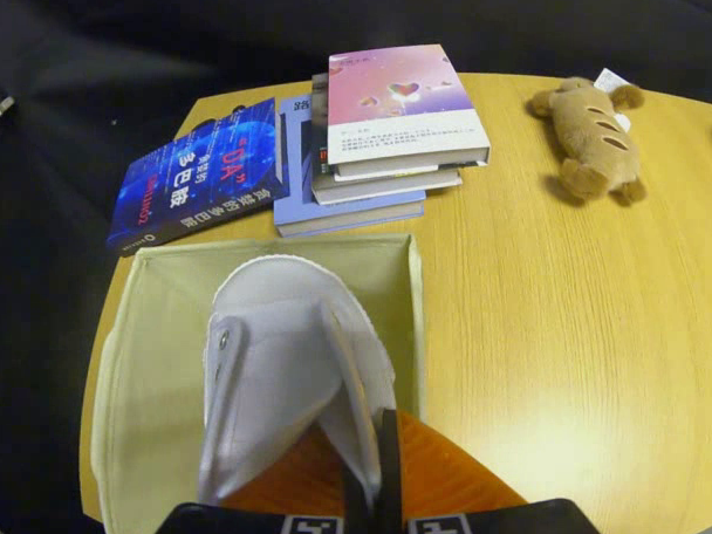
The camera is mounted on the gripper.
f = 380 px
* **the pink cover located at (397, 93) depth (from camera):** 15.5 in
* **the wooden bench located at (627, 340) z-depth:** 12.3 in
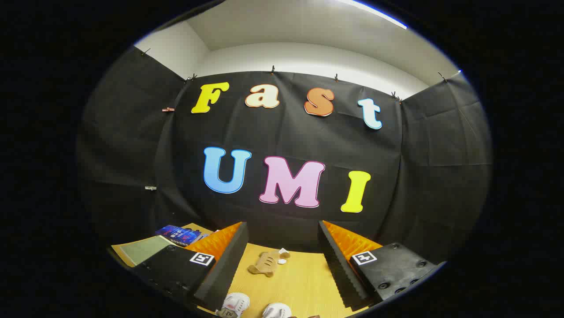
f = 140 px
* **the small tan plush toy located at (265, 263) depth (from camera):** 19.3 in
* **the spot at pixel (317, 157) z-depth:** 32.8 in
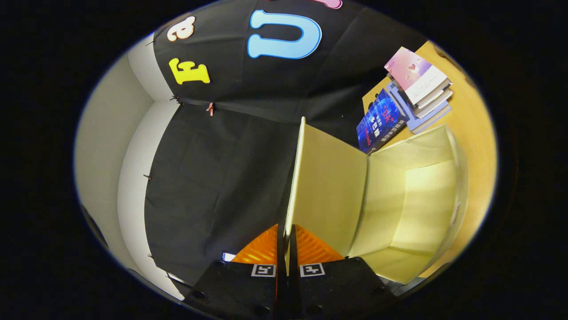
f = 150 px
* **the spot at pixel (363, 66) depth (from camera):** 16.8 in
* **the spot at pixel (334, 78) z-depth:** 22.4 in
